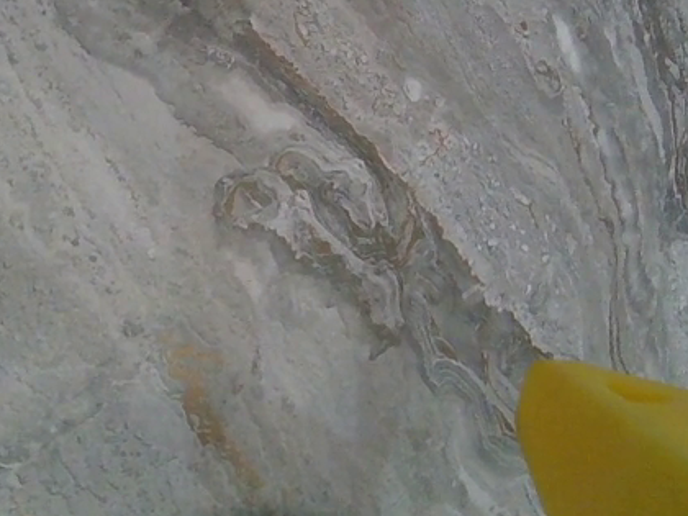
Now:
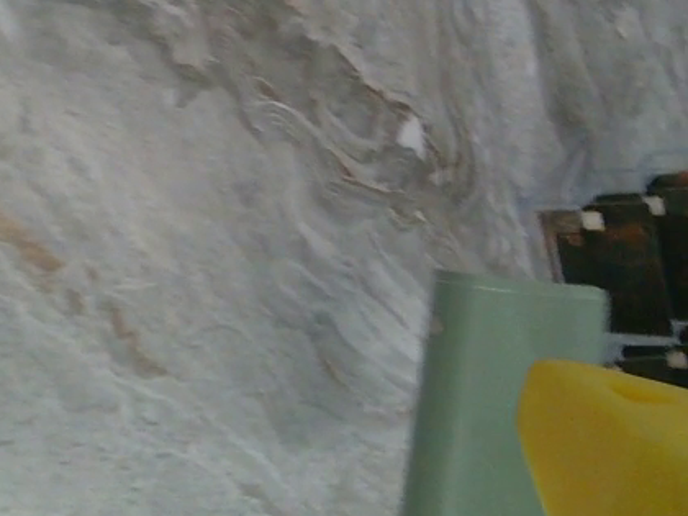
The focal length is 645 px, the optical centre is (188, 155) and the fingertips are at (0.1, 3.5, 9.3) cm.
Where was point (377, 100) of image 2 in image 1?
[544, 361]
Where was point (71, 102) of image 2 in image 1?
[290, 352]
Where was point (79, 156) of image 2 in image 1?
[290, 396]
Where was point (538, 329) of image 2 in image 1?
out of view
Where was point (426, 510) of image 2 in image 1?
out of view
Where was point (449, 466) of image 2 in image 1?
out of view
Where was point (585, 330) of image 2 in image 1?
out of view
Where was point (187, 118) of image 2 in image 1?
[376, 370]
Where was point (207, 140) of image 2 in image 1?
[390, 389]
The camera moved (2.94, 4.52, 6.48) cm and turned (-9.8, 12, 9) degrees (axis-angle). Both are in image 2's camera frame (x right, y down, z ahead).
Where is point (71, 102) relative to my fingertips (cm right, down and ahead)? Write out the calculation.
Match in image 1: (290, 352)
Lens distortion: small
Corrected for the turn = (290, 352) rotated by (9.8, -12, -9) degrees = (173, 227)
Parallax in y = 227 - 102 = 125 px
Pixels from centre = 227 - 155 = 72 px
Depth = (focal length * move down - pixels from centre * move ahead) / parallax = (645 * 4.52 - 72 * 6.48) / 125 = (2915.4 - 466.56) / 125 = 2448.84 / 125 = 19.6 cm
Right of the camera = (x - centre x) * depth / focal length = (71 - 188) * 19.6 / 645 = -3.6 cm
Down from the camera = (y - centre y) * depth / focal length = (102 - 155) * 19.6 / 645 = -1.6 cm
From the fingertips = (right, down, depth) - fingertips = (-3.6, -1.6, 19.6) - (0.1, 3.5, 9.3) = (-3.7, -5.1, 10.3) cm
Between the fingers? no
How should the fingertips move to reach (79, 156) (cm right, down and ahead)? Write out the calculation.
Match in image 1: (290, 396)
Lens distortion: small
Corrected for the turn = (290, 396) rotated by (9.8, -12, -9) degrees = (179, 267)
Parallax in y = 267 - 156 = 111 px
Pixels from centre = 267 - 155 = 112 px
Depth = (focal length * move down - pixels from centre * move ahead) / parallax = (645 * 4.52 - 112 * 6.48) / 111 = (2915.4 - 725.76) / 111 = 2189.64 / 111 = 19.7 cm
Right of the camera = (x - centre x) * depth / focal length = (79 - 188) * 19.7 / 645 = -3.3 cm
Down from the camera = (y - centre y) * depth / focal length = (156 - 155) * 19.7 / 645 = 0.0 cm
From the fingertips = (right, down, depth) - fingertips = (-3.3, 0.0, 19.7) - (0.1, 3.5, 9.3) = (-3.4, -3.5, 10.4) cm
Between the fingers? no
